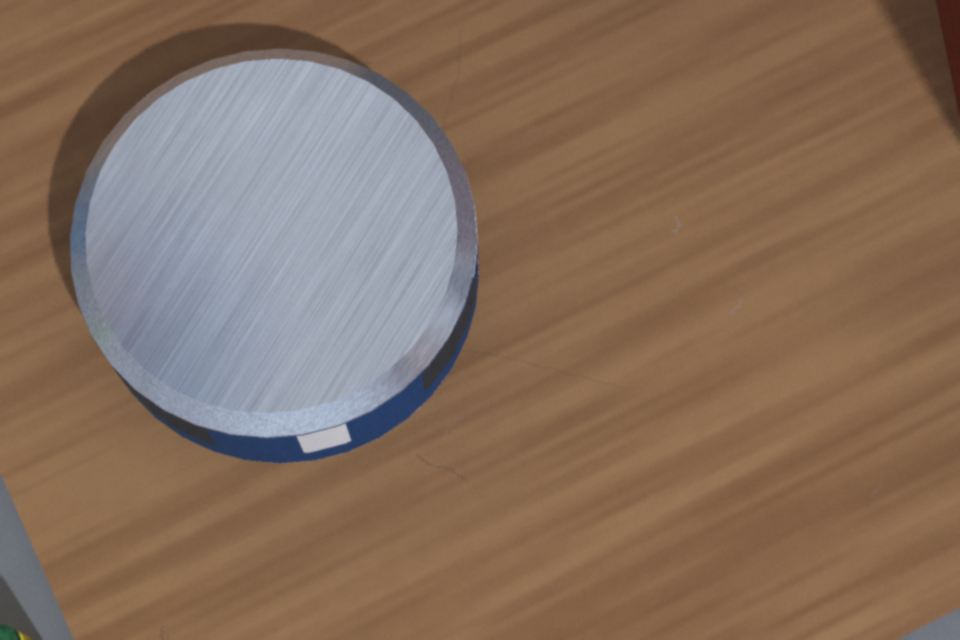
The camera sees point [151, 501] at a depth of 444 millimetres.
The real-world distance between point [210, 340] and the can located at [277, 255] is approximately 22 millimetres.
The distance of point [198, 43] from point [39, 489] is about 109 millimetres.
